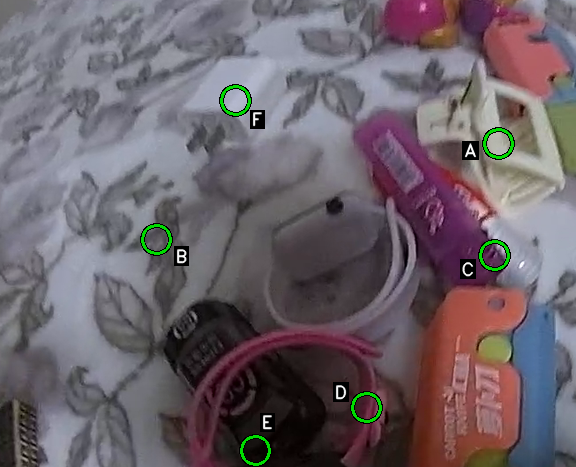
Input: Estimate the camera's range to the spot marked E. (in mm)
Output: 161
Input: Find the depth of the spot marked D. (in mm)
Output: 159
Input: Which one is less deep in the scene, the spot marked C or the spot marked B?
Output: spot marked C
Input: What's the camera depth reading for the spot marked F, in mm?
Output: 269
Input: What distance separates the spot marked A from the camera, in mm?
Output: 183
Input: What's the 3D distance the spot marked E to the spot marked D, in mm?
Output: 38
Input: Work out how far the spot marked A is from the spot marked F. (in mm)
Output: 136
